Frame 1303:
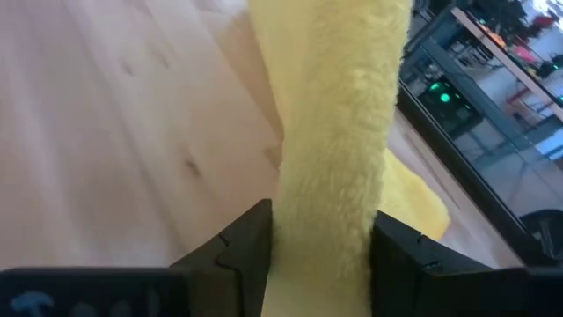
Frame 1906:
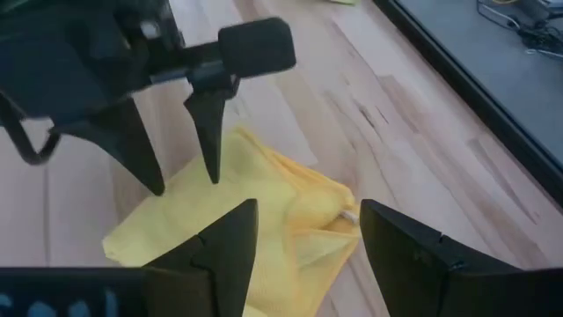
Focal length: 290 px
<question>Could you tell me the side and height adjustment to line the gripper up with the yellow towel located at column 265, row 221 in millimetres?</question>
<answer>Just 25 mm to the left and 70 mm down.</answer>
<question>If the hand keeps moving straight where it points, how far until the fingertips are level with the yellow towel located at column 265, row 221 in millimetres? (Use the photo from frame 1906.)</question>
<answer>Around 101 mm forward.</answer>
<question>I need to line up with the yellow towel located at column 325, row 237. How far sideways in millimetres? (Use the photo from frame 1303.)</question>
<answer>Close to 2 mm to the right.</answer>
